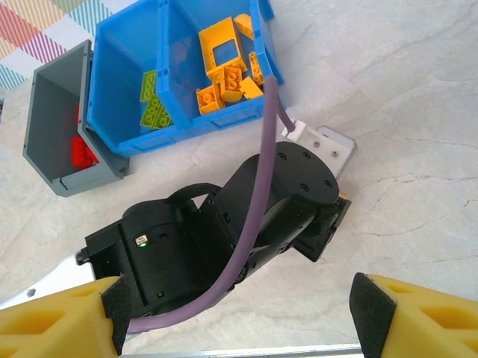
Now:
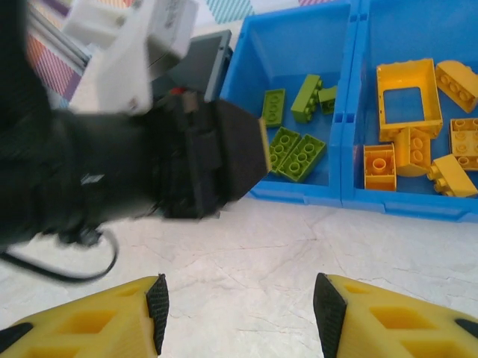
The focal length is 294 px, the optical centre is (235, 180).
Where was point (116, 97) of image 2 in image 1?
out of view
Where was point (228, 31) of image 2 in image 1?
[88, 40]
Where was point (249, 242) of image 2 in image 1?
[153, 186]
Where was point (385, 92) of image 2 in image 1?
[213, 49]
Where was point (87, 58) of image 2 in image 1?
[1, 101]
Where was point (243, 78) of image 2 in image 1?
[110, 71]
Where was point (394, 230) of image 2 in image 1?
[237, 138]
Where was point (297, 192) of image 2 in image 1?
[163, 135]
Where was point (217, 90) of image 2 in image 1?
[88, 86]
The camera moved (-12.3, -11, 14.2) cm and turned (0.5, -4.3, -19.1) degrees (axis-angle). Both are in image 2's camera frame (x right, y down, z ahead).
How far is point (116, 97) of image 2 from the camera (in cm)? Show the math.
Match in image 1: out of view, so can't triangulate
Depth by eye ~ 15.6 cm
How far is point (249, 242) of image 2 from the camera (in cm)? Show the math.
Match in image 1: (153, 186)
Lens distortion: small
With the camera's turn undone = (153, 186) rotated by (-0.5, 4.3, 19.1) degrees = (178, 165)
Disparity in y = 165 - 242 = -77 px
Pixels from centre = 165 - 180 = -15 px
Depth = (focal length * move down - pixels from centre * move ahead) / disparity = (294 * (-11) - (-15) * 14.2) / (-77) = (-3234 - (-213)) / (-77) = -3021 / (-77) = 39.2 cm
